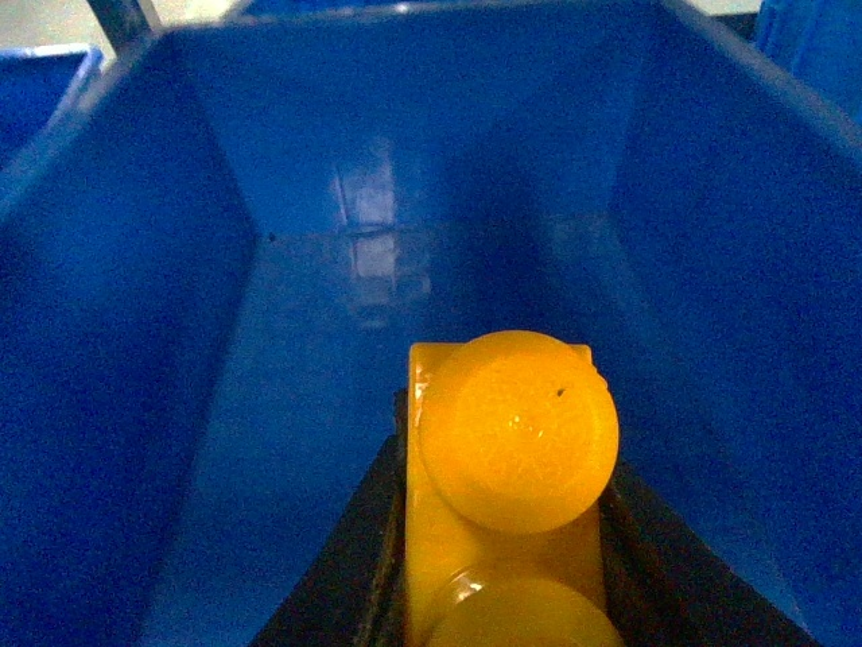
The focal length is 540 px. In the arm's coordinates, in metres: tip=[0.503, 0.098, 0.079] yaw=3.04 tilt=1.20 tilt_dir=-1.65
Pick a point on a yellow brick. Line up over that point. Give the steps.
Yellow brick: pixel (512, 446)
Going straight down, the gripper lands at: (490, 457)
Offset right in the picture ≈ 0.003 m
Offset up in the picture ≈ -0.013 m (as if seen from straight overhead; perspective puts the point's pixel above the landing spot)
Picture right, in the arm's axes = (cos(yaw), sin(yaw)) = (cos(3.04), sin(3.04)) = (-0.995, 0.101)
Picture up, in the arm's axes = (-sin(yaw), cos(yaw)) = (-0.101, -0.995)
Move = offset right * picture right + offset up * picture up = 0.003 * (-0.995, 0.101) + (-0.013) * (-0.101, -0.995) = (-0.002, 0.013) m
New position = tip + move = (0.503, 0.098) + (-0.002, 0.013) = (0.501, 0.111) m
Length of the move = sqrt((-0.002)^2 + 0.013^2) = 0.013 m
Already lined up (within 0.02 m)? 0.013 < 0.02, so yes
